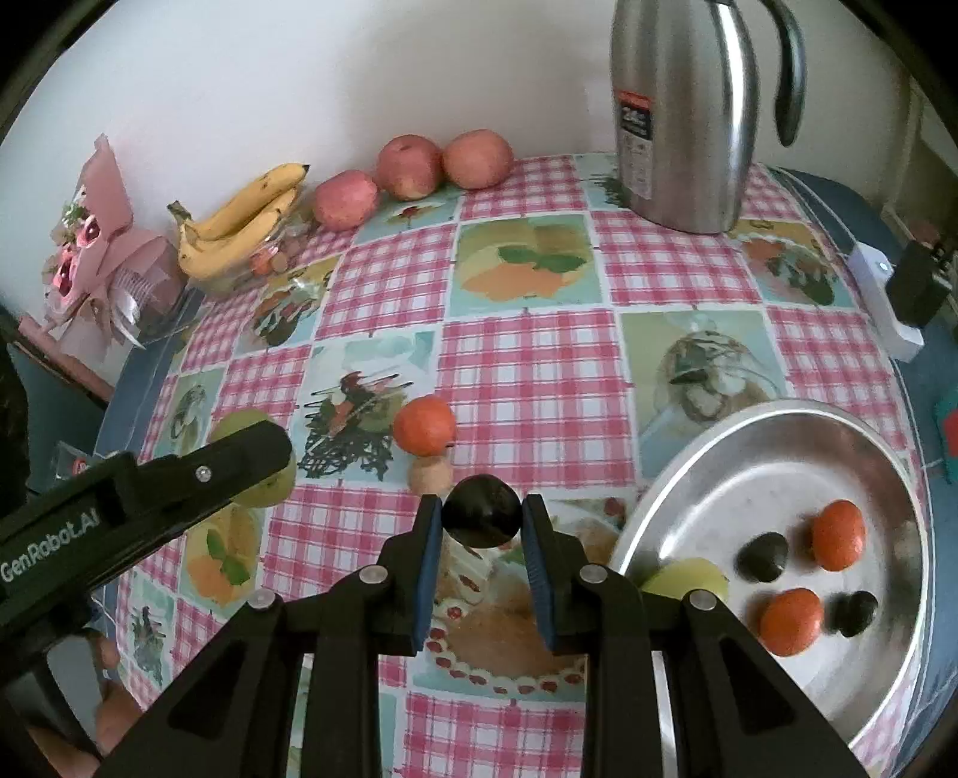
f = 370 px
Q1. Would the small dark round fruit @ column 481, row 508 go between two walls 0.01 m apart?
A1. no

Q2. Find the distance between the round shiny metal tray @ column 743, row 442 and the small dark round fruit @ column 481, row 508. A rough figure will do.
A2. 0.15 m

Q3. Which is closer to where the photo was taken from, the little tan round fruit @ column 429, row 475 or the table @ column 534, row 359?
A3. the little tan round fruit

Q4. Which is farther from the spot the photo was taken from, the small dark round fruit @ column 481, row 508 or the small orange round fruit @ column 423, row 422?
A4. the small orange round fruit

